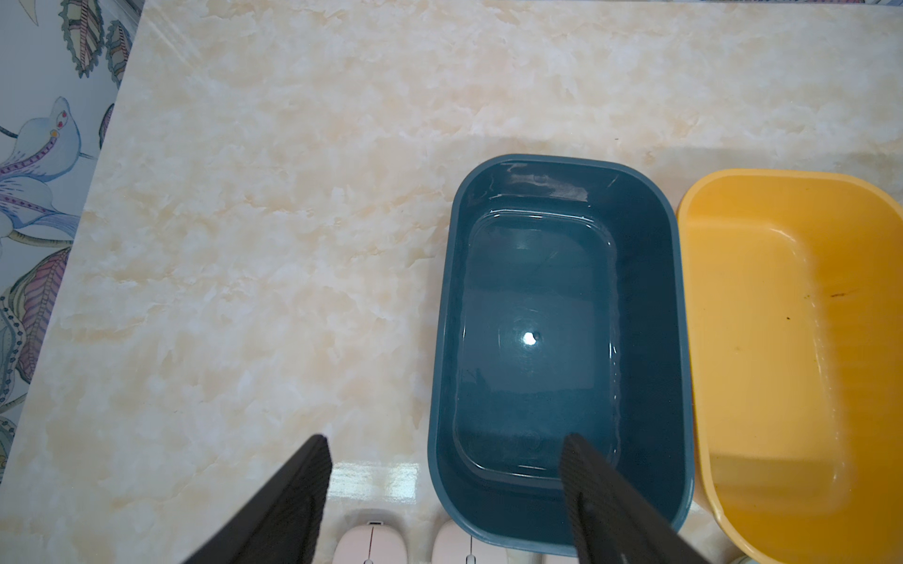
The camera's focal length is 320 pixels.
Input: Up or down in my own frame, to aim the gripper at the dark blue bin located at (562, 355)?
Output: Down
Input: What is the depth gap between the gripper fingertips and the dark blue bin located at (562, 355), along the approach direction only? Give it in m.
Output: 0.149 metres
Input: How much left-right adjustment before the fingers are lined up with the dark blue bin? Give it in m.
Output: Right: 0.097 metres
